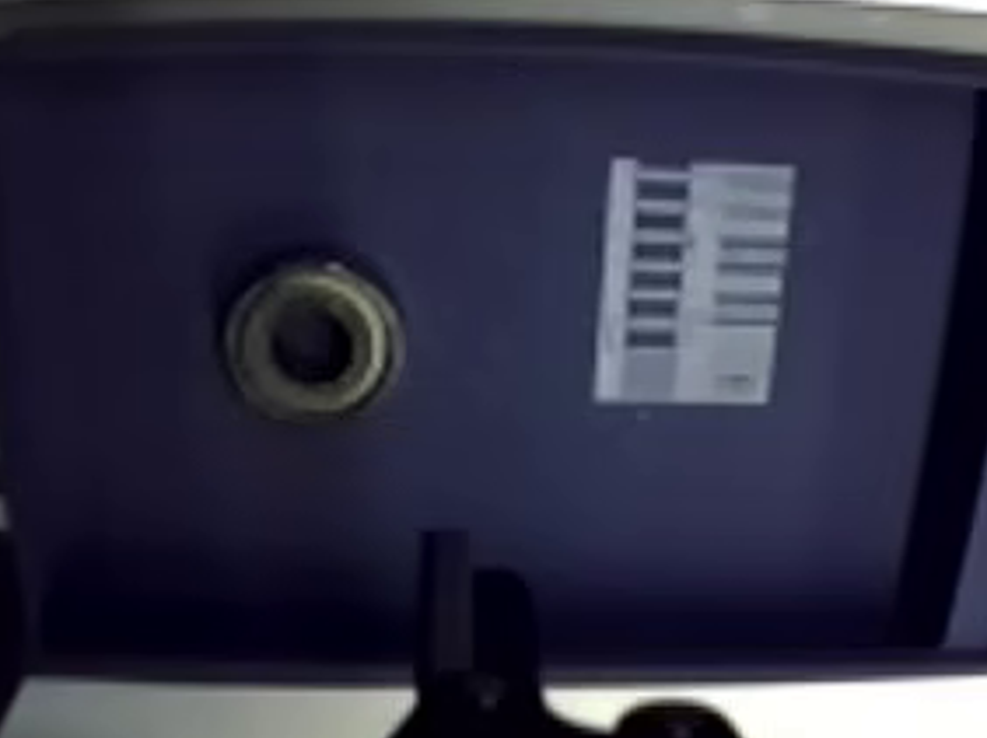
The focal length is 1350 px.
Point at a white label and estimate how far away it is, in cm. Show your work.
Position in the image: (701, 222)
Endpoints: (604, 279), (782, 289)
Span in the image = sqrt((782 - 604)^2 + (289 - 279)^2) = 178 px
Real span: about 3.6 cm
Distance = focal length * real span / span in the image = 1350 * 3.6 / 178 = 27.3 cm
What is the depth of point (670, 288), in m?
0.260
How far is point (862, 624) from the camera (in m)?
0.294
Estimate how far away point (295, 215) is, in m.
0.253
